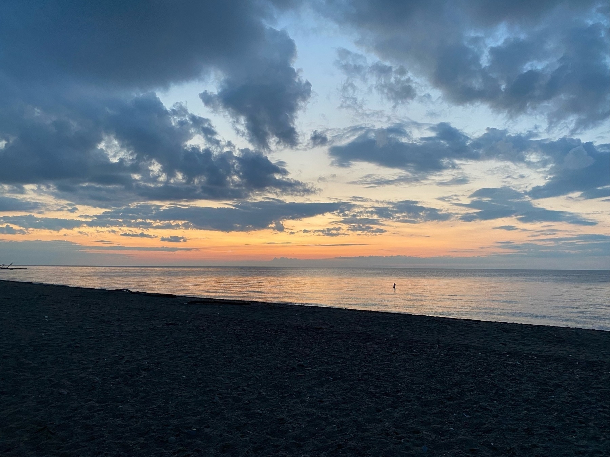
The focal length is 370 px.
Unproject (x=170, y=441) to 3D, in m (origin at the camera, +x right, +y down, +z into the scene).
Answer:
(-2.20, 3.50, 6.00)

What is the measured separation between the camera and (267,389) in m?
8.62

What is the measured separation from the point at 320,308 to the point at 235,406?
17718 millimetres

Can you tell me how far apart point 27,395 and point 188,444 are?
4.12 metres

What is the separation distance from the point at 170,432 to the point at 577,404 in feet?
28.9

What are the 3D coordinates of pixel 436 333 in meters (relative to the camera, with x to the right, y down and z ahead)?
(5.92, 4.74, 16.52)

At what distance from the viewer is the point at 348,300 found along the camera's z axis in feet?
130

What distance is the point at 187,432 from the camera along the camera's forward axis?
6.33 m

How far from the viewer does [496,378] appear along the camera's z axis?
33.0 feet

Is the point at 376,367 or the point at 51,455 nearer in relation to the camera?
the point at 51,455

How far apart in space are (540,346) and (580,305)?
109 ft

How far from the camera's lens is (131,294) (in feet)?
103

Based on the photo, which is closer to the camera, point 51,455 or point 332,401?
point 51,455

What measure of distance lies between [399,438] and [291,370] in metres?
4.25

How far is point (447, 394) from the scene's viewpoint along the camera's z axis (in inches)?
343

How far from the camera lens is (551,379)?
10211 millimetres

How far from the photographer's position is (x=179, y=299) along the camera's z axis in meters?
28.9

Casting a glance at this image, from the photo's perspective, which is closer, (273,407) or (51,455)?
(51,455)

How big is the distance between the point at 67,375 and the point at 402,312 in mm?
24042

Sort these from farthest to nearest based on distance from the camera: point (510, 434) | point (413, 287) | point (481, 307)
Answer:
1. point (413, 287)
2. point (481, 307)
3. point (510, 434)

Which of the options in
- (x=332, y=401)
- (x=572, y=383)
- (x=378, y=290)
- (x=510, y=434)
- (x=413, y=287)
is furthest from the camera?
(x=413, y=287)

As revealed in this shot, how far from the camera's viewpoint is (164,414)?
7.00m

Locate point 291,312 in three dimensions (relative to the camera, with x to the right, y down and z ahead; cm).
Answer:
(-85, 522, 2264)
